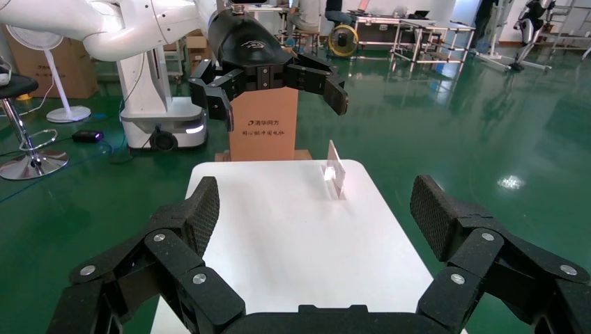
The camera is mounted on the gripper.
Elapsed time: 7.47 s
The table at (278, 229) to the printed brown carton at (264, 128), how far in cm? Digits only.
96.5

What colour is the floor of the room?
Shiny green

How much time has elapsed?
The elapsed time is 7.47 s.

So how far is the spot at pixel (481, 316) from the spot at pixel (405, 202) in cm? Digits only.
69.4

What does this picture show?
A black gripper faces a white tabletop with a small thin upright piece on it, while a white robot arm with another black gripper reaches in from the upper left of a room with a green floor.

